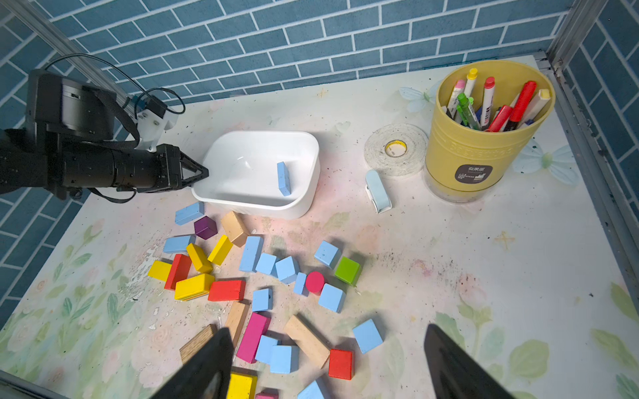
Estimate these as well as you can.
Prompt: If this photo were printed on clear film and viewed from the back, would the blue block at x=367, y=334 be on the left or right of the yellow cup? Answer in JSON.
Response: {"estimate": "right"}

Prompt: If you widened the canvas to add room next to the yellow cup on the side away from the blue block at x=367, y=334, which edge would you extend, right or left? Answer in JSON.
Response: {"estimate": "right"}

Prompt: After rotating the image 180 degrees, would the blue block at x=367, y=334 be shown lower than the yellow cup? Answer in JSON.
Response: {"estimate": "no"}

